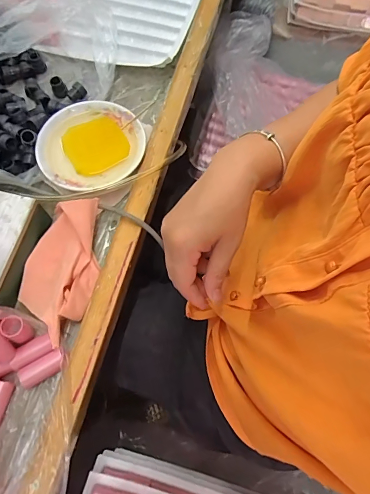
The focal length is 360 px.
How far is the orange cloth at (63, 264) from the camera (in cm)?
39.9
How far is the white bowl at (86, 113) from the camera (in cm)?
46.8
